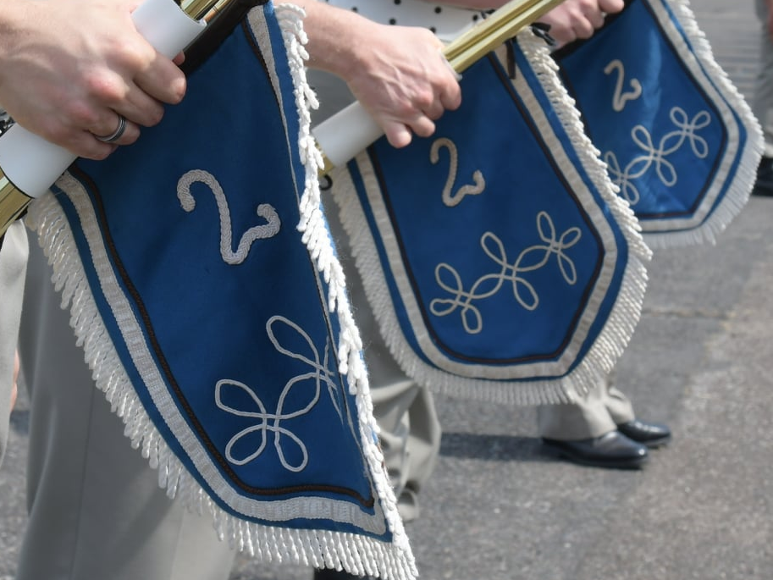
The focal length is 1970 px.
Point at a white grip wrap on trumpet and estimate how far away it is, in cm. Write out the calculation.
Position in the image: (54, 159)
Endpoints: (9, 180), (179, 8)
Size in pixels = √((179 - 9)² + (180 - 8)²) = 242 px
Physical size ≈ 15.1 cm
Distance = focal length · physical size / size in pixels = 1970 · 15.1 / 242 = 122.9 cm
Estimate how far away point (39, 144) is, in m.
1.232
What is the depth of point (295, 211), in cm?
126.9
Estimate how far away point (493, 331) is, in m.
1.833
